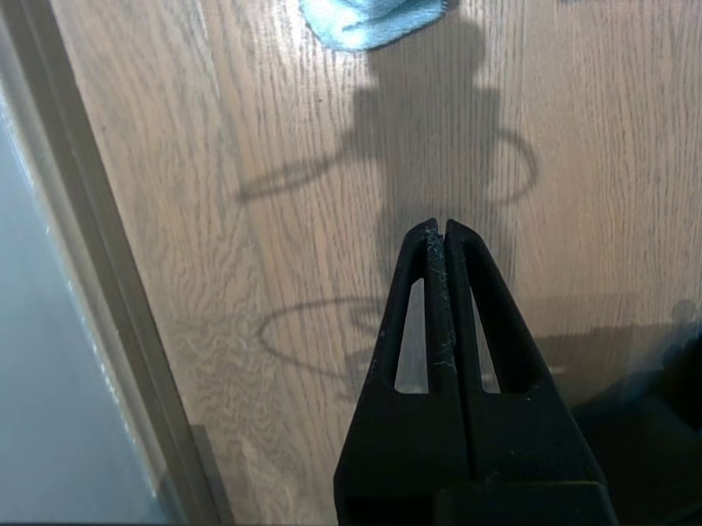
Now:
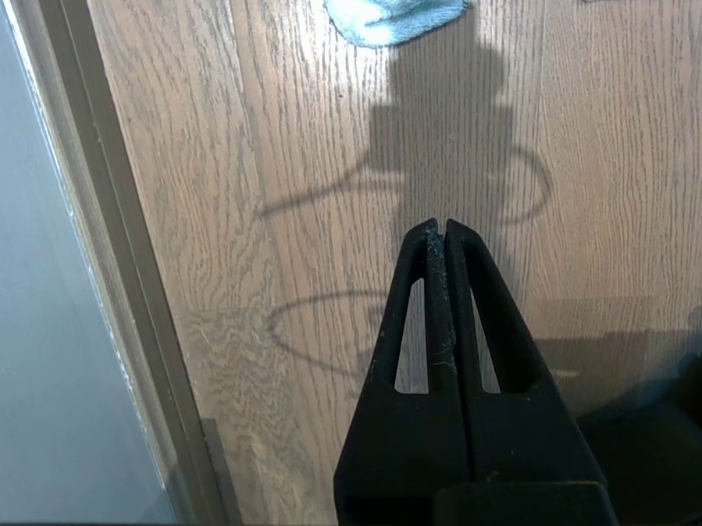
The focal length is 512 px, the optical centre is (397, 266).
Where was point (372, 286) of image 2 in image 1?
[358, 290]
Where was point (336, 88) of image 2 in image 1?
[316, 93]
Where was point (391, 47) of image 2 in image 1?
[370, 51]
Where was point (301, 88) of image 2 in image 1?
[279, 93]
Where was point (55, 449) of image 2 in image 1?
[41, 468]
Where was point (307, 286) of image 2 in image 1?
[292, 292]
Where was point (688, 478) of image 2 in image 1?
[673, 475]
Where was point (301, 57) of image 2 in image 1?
[279, 62]
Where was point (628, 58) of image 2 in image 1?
[609, 57]
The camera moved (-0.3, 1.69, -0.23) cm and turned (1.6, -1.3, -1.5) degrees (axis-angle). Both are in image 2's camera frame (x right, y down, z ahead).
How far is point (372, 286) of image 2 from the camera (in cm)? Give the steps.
Same point in image 1: (358, 290)
Lens distortion: small
Corrected for the turn = (358, 290) rotated by (-1.6, 1.3, 1.5) degrees = (369, 303)
Shift in y = 303 - 286 = 17 px
Pixels from centre = 303 - 266 = 37 px
Depth = (focal length * move down - pixels from centre * move ahead) / shift = (512 * 1.69 - 37 * (-0.23)) / 17 = (865.28 - (-8.51)) / 17 = 873.79 / 17 = 51.4 cm
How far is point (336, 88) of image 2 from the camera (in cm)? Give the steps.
Same point in image 1: (316, 93)
Lens distortion: small
Corrected for the turn = (316, 93) rotated by (-1.6, 1.3, 1.5) degrees = (333, 107)
Shift in y = 107 - 88 = 19 px
Pixels from centre = 107 - 266 = -159 px
Depth = (focal length * move down - pixels from centre * move ahead) / shift = (512 * 1.69 - (-159) * (-0.23)) / 19 = (865.28 - 36.57) / 19 = 828.71 / 19 = 43.6 cm
